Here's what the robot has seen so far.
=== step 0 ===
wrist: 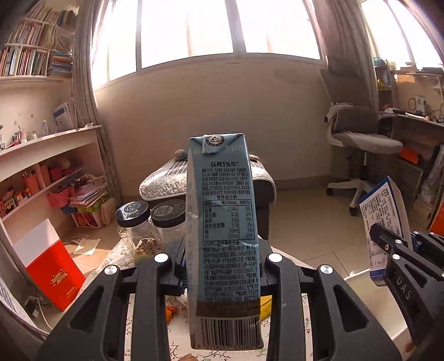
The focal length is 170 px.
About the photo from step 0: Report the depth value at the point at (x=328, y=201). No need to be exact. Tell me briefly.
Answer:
Depth: 105 cm.
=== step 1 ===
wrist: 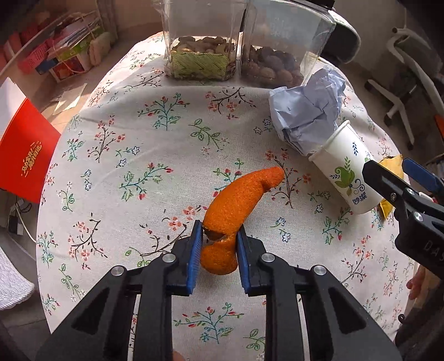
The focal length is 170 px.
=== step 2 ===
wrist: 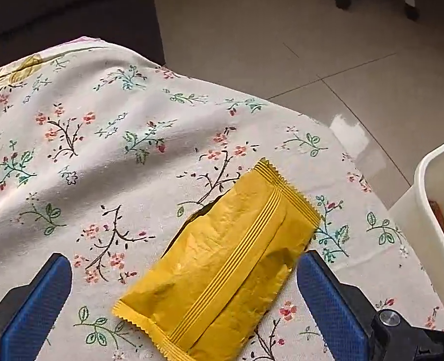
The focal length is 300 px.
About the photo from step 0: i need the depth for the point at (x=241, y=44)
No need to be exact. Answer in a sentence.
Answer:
That's 94 cm.
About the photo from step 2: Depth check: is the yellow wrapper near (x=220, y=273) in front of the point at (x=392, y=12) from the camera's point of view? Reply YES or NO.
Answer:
YES
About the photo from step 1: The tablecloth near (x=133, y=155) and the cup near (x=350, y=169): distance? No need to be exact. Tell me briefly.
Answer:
Just about 20 cm.
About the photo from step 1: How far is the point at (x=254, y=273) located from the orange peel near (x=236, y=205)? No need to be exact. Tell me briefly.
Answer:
4 cm or so.
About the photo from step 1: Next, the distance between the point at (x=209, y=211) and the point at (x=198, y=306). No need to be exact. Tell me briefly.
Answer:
8 cm
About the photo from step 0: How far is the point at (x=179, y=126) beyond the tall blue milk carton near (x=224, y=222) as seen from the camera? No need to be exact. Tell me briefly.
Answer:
108 cm, approximately.
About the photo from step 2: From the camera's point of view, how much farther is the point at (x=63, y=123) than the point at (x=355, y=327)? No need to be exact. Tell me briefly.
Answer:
About 15 cm further away.
